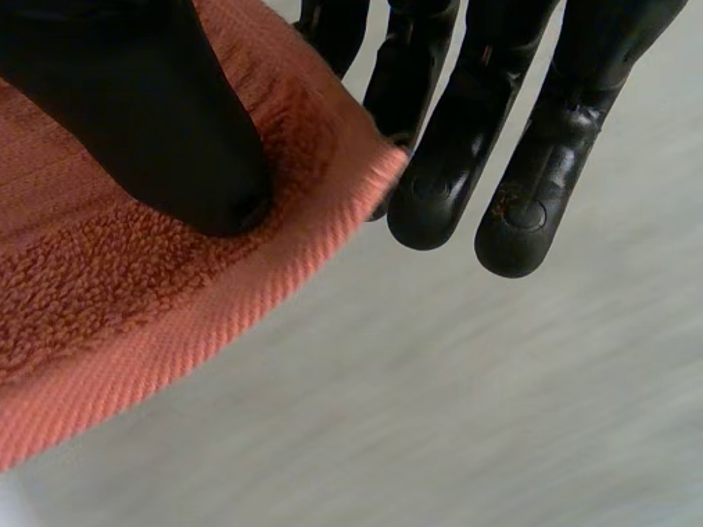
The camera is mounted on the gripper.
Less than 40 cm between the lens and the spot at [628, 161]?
no
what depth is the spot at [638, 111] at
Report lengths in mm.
545 mm
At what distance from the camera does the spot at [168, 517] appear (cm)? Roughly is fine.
51 cm
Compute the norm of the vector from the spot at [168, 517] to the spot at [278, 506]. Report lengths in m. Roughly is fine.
0.10 m
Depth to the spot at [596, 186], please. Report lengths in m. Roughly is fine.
0.54 m
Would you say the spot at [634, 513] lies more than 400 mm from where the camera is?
yes
